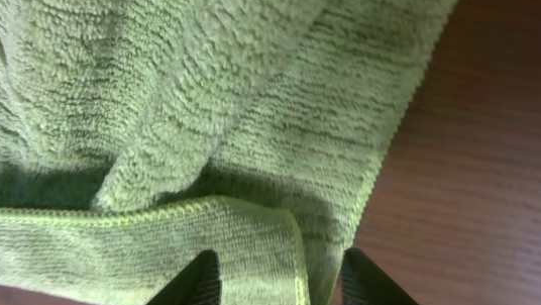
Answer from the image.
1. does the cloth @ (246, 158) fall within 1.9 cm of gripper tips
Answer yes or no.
No.
